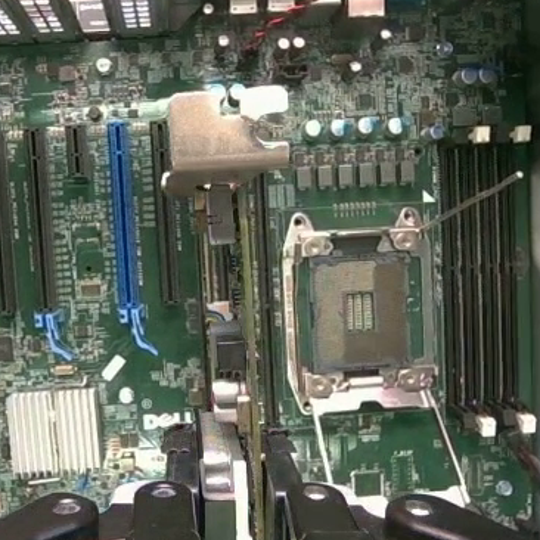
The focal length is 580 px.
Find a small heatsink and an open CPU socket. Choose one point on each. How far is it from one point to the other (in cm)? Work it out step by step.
Small heatsink: pixel (56, 430), depth ≈ 28.7 cm
Open CPU socket: pixel (356, 303), depth ≈ 29.4 cm
Gap across the image ≈ 16.3 cm
Depth gap = 29.4 - 28.7 = 0.7 cm
Distance = √(gap across the image² + depth gap²) = √(16.3² + 0.7²) = 16.3 cm
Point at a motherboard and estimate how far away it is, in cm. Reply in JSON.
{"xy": [92, 313], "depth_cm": 29.3}
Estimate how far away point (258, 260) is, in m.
0.291
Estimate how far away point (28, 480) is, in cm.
29.4
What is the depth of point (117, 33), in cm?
27.9
